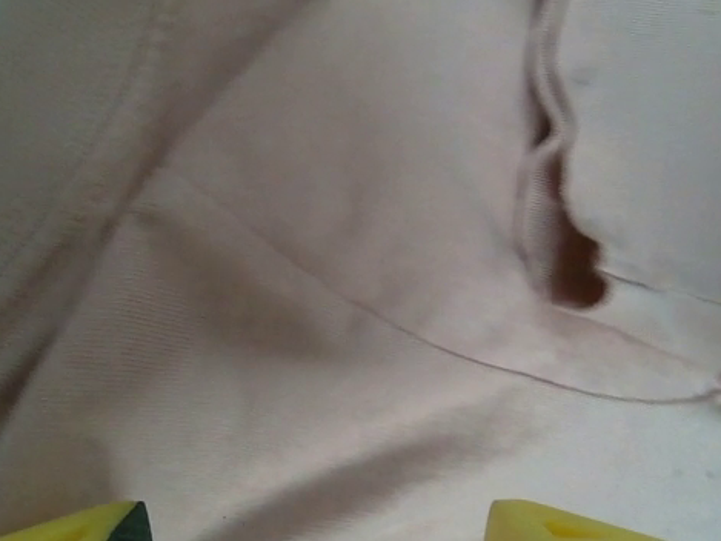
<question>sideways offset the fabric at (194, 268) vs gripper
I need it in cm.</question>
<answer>left: 2.2 cm</answer>
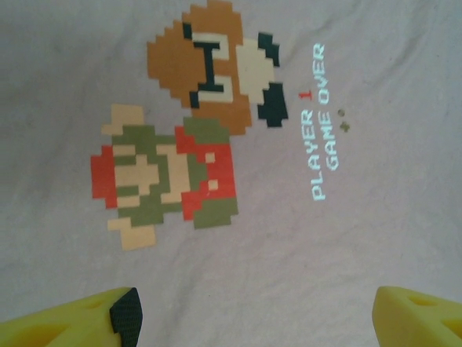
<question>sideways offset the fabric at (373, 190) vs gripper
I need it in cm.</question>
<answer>right: 11.4 cm</answer>
